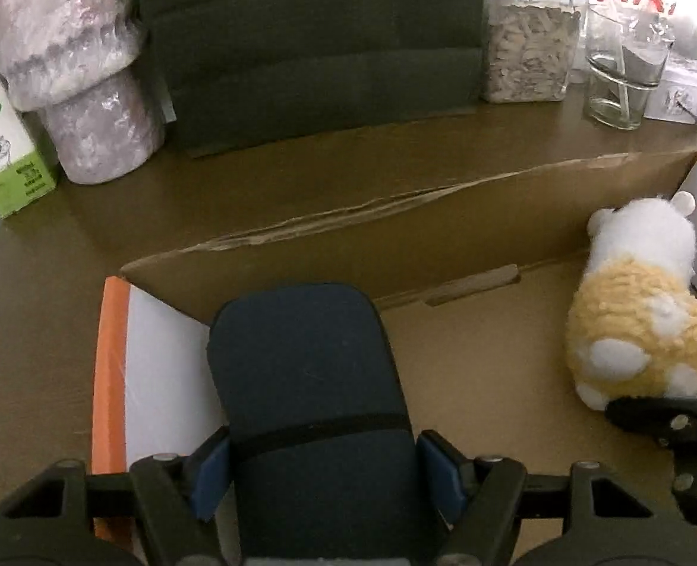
### Give the pixel coordinates of a plush toy.
(648, 328)

### Can you tell if the surface at (321, 209) is closer to the camera than the surface at (129, 512)? (yes/no)
no

### Where in the image can you see the black paper bag?
(309, 31)

### does the surface at (87, 408) sit closer to the lens than the jar at (529, 48) does
(yes/no)
yes

